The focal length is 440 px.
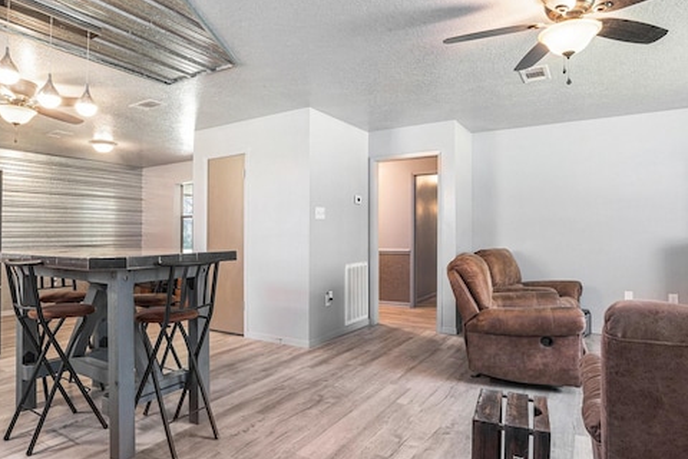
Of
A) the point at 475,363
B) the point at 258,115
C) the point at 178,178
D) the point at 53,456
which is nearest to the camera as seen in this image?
the point at 53,456

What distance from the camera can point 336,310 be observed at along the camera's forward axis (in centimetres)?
491

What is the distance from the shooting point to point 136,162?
7691 millimetres

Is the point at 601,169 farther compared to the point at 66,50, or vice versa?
the point at 601,169

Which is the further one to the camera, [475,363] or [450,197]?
[450,197]

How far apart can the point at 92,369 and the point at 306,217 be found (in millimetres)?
2454

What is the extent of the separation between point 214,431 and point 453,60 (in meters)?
3.00

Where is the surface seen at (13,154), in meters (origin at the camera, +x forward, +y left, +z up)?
(6.31, 4.88, 1.11)

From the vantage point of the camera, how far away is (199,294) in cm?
270

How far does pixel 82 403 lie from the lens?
2.89 m

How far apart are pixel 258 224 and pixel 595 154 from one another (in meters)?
3.89

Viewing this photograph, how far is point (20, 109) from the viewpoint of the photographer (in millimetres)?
3250

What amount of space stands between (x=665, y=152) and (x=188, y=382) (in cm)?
522

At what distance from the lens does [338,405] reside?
296cm

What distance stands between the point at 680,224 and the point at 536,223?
1.36m

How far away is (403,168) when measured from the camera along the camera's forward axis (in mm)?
7007

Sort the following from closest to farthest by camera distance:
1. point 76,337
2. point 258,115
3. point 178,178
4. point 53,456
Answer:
1. point 53,456
2. point 76,337
3. point 258,115
4. point 178,178

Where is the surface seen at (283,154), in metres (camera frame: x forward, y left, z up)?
(4.68, 0.65, 0.80)

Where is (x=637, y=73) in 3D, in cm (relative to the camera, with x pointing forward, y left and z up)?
(379, -240, 128)

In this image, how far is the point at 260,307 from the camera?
4.77m

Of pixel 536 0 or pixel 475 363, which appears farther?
pixel 475 363

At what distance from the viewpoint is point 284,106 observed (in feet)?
14.7

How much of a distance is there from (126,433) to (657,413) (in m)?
2.21
